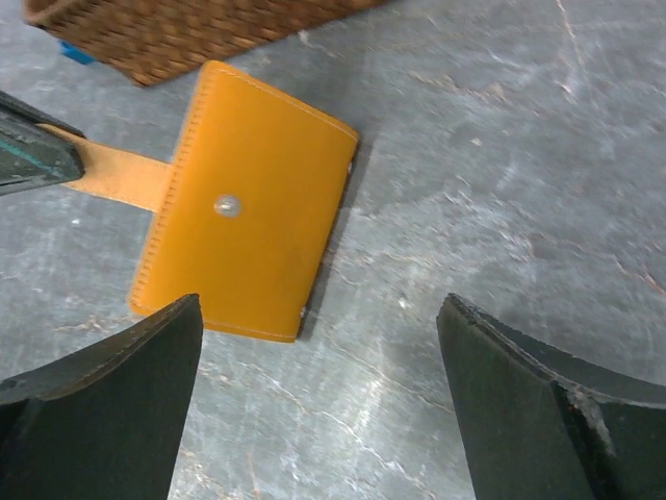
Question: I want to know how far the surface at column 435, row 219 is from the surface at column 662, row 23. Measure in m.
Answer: Approximately 0.106 m

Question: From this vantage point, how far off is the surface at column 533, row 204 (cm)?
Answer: Approximately 17.6 cm

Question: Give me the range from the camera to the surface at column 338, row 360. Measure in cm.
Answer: Approximately 20.7 cm

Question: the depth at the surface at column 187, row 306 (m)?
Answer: Approximately 0.131 m

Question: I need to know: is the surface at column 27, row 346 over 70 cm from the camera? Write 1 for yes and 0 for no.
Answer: 0

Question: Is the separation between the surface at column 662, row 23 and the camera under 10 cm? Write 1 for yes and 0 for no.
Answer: 0

